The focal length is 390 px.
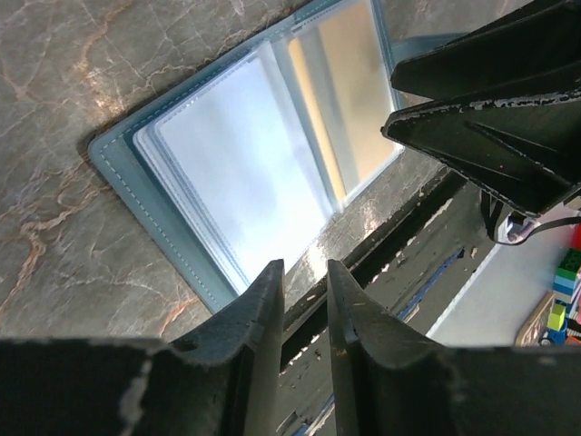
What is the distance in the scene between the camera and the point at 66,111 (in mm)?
127

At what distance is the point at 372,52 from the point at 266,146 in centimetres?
8.7

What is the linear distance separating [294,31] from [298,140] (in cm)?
4.7

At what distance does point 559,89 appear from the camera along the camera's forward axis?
132mm

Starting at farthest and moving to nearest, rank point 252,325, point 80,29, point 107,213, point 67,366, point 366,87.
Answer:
1. point 366,87
2. point 107,213
3. point 80,29
4. point 252,325
5. point 67,366

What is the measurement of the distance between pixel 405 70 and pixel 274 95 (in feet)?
0.246

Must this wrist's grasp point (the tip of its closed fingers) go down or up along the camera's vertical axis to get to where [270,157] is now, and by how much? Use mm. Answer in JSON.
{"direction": "up", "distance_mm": 45}

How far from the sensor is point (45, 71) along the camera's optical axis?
0.396ft

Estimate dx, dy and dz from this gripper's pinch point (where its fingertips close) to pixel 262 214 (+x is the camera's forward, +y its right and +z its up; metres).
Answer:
(0.029, -0.018, 0.020)

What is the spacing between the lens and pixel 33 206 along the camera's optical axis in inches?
5.05

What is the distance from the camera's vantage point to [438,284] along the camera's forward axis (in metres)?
0.346

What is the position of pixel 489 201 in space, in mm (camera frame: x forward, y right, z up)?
(364, 190, 16)

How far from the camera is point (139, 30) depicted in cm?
13.4

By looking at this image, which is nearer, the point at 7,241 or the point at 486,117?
the point at 7,241

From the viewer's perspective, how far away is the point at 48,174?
0.129 metres

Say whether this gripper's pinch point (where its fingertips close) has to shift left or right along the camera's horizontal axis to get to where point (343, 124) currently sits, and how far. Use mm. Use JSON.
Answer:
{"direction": "right", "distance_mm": 22}

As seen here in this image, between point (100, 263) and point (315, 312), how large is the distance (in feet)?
0.460

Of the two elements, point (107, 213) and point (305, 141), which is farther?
point (305, 141)

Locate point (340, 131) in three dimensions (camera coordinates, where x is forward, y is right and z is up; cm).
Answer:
(20.1, 2.6, 4.5)

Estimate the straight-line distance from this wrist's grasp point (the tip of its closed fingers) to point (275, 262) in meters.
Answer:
0.016

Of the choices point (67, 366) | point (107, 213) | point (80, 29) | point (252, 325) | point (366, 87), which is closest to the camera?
point (67, 366)

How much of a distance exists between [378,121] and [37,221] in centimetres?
17.0

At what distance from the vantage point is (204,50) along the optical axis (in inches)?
5.94

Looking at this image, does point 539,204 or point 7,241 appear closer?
point 7,241

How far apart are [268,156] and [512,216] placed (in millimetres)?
371

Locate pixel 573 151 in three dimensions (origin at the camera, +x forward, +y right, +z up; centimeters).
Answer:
(15.4, 11.6, 2.7)

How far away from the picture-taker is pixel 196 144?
147 millimetres
